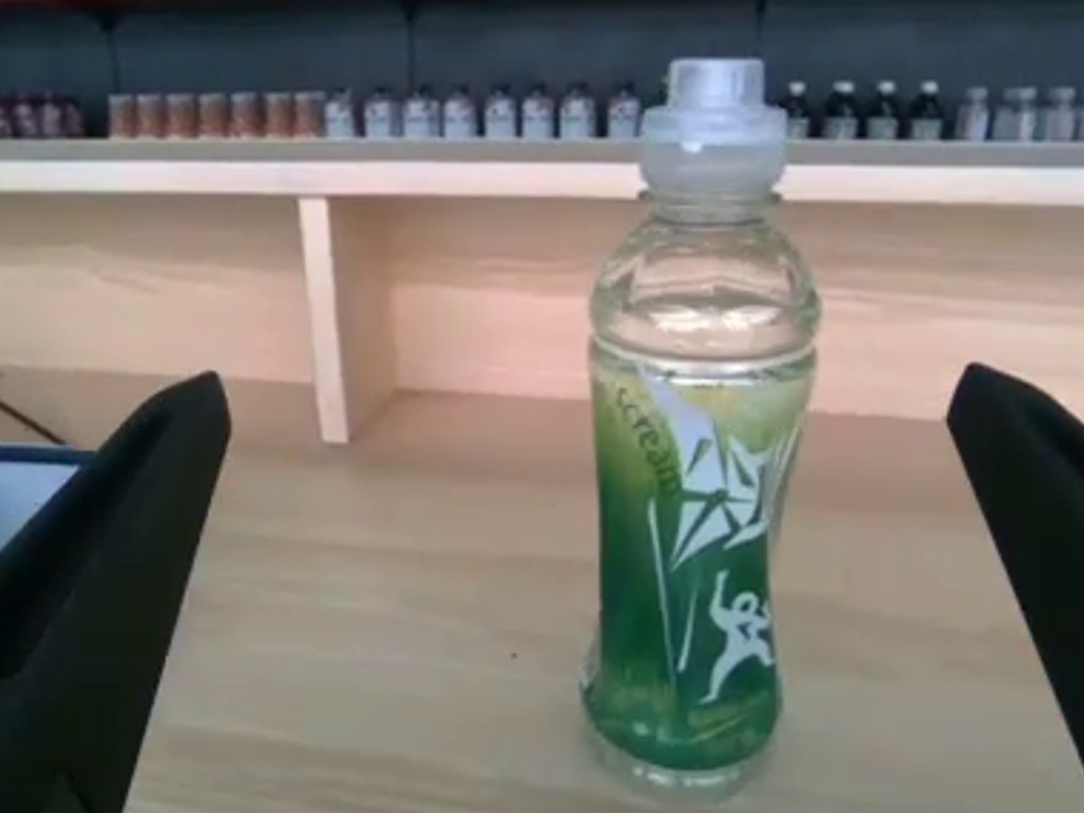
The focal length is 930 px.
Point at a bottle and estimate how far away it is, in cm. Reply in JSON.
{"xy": [706, 309], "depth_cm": 26.0}
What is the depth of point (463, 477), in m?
0.604
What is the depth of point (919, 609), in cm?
47.2
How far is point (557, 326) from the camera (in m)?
0.664
